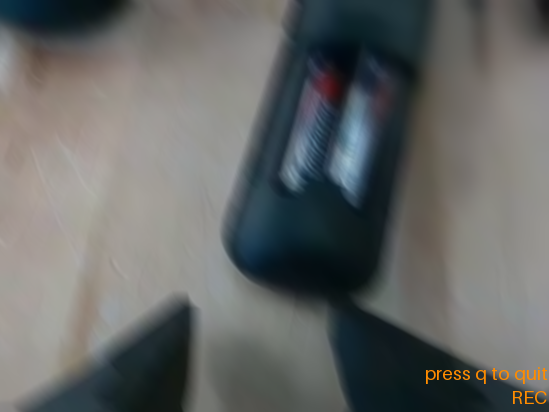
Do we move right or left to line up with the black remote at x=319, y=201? Right
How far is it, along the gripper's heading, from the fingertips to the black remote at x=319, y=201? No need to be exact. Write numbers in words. Twelve millimetres
